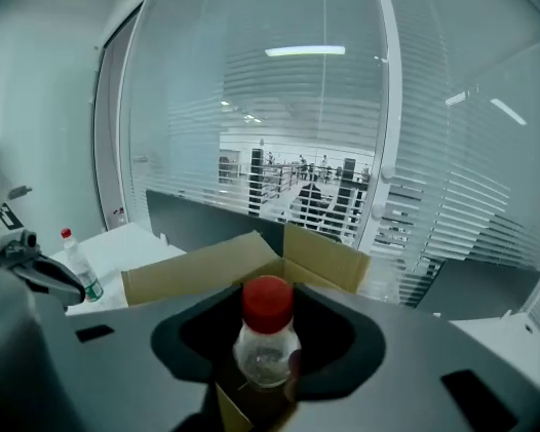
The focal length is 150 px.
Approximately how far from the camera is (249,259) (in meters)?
0.319

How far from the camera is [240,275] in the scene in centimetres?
28.0

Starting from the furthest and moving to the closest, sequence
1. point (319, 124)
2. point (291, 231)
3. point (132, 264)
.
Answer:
point (132, 264) → point (319, 124) → point (291, 231)

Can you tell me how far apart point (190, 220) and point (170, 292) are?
37.8 centimetres

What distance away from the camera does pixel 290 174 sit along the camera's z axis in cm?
42.9

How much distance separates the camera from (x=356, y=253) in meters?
0.223

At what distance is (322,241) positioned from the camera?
0.263 metres

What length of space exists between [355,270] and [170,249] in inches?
27.71

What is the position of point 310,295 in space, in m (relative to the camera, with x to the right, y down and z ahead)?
(0.023, 0.045, 0.081)

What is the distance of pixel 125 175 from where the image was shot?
724 mm

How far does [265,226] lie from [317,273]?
196 mm

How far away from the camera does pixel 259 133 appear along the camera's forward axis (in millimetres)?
421

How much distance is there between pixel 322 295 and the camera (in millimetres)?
79

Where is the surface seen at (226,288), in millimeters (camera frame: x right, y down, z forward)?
(-27, 46, 90)

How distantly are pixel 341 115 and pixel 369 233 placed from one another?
12.11 inches

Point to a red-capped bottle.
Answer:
(267, 342)

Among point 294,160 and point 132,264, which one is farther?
point 132,264
